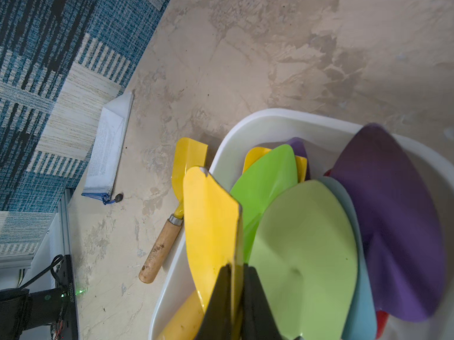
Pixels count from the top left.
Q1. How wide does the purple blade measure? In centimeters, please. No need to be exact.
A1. Best guess: 4cm.

